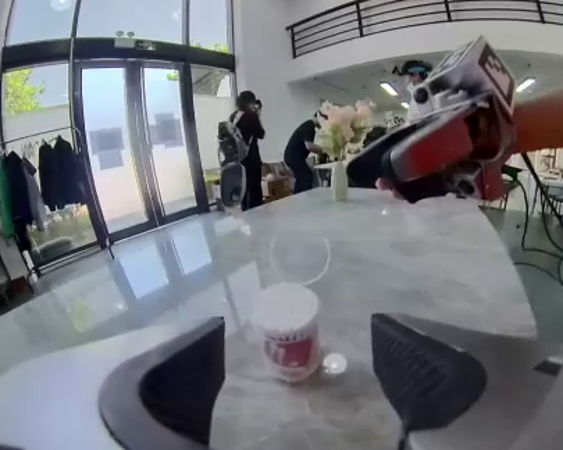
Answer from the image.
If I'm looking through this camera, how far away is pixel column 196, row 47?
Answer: Estimated at 2.42 metres.
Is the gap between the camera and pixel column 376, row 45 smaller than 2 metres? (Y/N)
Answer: N
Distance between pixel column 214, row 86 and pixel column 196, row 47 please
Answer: The distance is about 0.67 metres.
